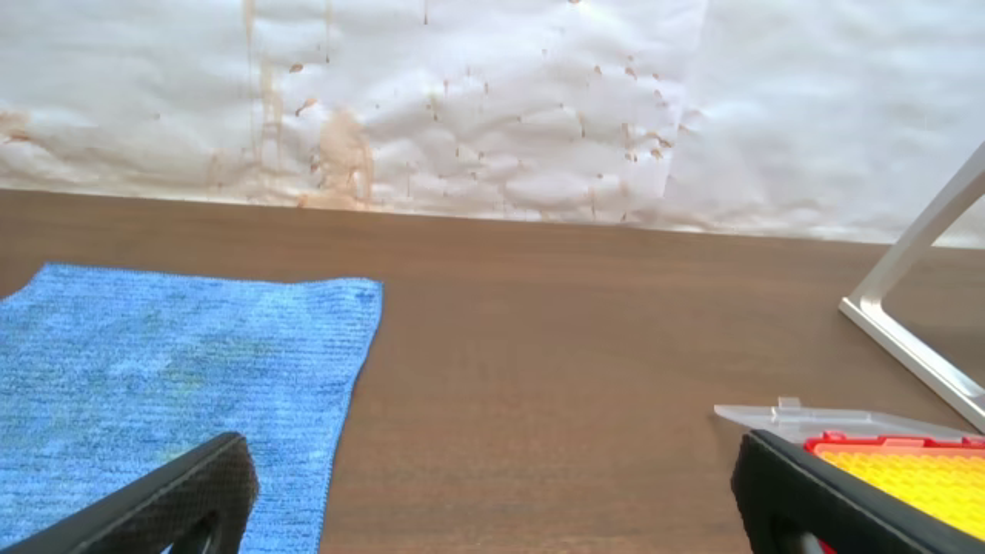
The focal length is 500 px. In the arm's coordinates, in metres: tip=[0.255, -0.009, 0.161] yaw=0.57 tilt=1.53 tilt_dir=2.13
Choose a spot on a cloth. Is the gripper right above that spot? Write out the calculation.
Cloth: pixel (156, 360)
Where the gripper would land: below the image
Offset right in the image ≈ -0.227 m
Offset up in the image ≈ 0.195 m
Image right, in the arm's axes = (cos(yaw), sin(yaw)) = (cos(0.57), sin(0.57)) = (0.842, 0.540)
Image up, in the arm's axes = (-sin(yaw), cos(yaw)) = (-0.540, 0.842)
Move = offset right × image right + offset up × image up = -0.227 × (0.842, 0.540) + 0.195 × (-0.540, 0.842) = (-0.296, 0.042) m
Goal = tip + move = (0.255, -0.009) + (-0.296, 0.042) = (-0.041, 0.033) m
Distance to move = √((-0.296)² + 0.042²) = 0.299 m
Lined up (within 0.02 m)? 0.299 ≥ 0.02, so no
